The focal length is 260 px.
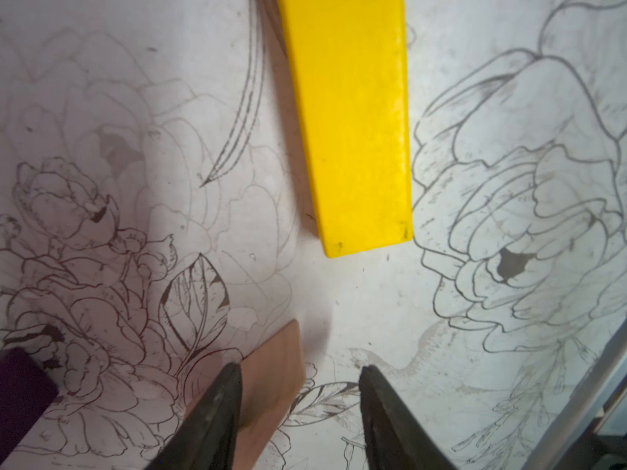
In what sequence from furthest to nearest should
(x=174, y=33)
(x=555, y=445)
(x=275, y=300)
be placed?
(x=555, y=445), (x=275, y=300), (x=174, y=33)

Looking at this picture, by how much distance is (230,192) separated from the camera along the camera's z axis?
91 mm

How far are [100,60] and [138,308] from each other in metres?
0.08

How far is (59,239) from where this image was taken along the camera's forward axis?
3.55 inches

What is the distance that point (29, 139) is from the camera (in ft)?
0.26

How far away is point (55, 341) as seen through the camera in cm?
10.5

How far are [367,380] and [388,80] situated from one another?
0.09 m

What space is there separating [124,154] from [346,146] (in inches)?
2.79

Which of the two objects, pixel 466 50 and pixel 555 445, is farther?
pixel 555 445

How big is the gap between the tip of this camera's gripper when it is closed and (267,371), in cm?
1.7

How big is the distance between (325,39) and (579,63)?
8.8 centimetres

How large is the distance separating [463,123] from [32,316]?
17.5cm

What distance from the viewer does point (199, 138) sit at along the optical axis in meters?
0.08

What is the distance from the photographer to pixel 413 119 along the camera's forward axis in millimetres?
89

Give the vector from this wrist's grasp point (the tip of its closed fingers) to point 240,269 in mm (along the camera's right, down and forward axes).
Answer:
(-25, -36, 6)

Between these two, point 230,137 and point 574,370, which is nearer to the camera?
point 230,137

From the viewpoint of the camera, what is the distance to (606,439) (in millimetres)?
170

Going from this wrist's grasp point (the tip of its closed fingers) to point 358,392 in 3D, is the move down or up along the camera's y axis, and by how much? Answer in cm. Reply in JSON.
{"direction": "down", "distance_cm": 2.4}

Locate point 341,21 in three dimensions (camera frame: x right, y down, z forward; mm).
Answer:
(7, -49, 64)

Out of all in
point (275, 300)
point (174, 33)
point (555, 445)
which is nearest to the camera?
point (174, 33)

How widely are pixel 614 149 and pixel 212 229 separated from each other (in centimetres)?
15.0

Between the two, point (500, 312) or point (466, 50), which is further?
point (500, 312)

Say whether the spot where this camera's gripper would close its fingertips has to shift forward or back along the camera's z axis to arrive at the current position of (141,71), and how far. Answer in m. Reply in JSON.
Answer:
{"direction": "back", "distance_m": 0.021}

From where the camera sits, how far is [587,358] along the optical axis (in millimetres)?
141

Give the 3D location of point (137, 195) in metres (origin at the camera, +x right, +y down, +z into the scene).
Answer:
(-0.061, -0.013, 0.088)

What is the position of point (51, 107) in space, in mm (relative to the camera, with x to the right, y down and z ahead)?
(-79, -36, 76)

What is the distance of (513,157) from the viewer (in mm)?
98
